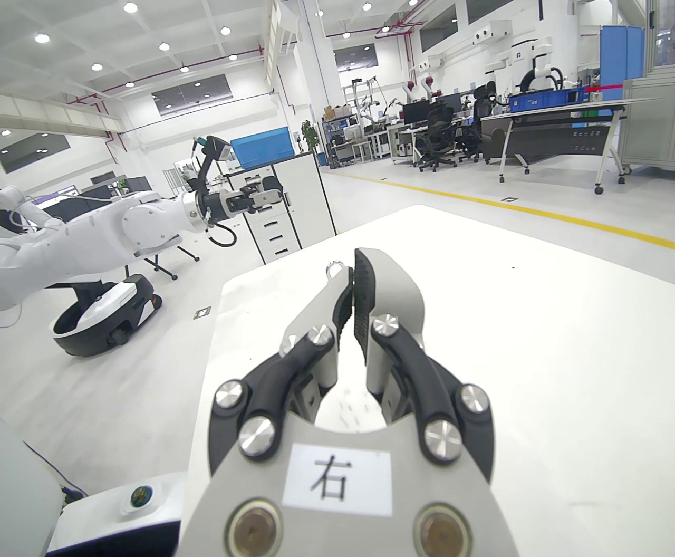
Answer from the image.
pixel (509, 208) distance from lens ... 2.204 metres.
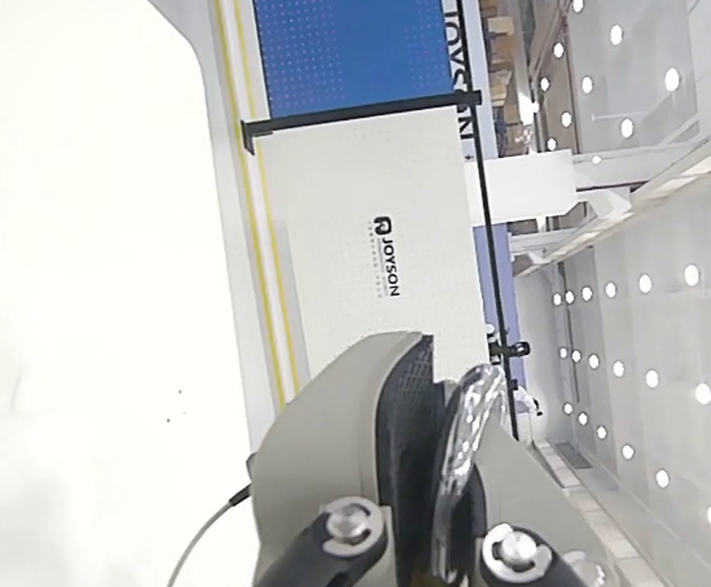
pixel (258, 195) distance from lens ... 3.377 metres.
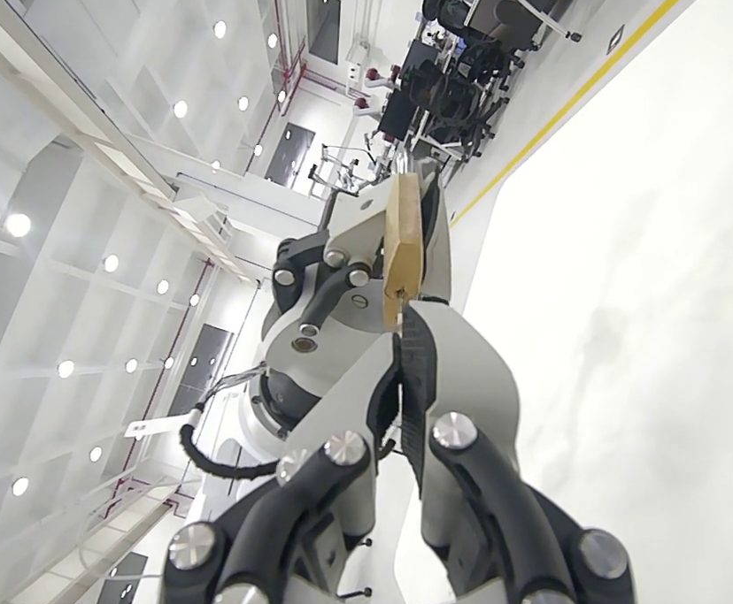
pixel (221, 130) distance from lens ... 5.662 metres.
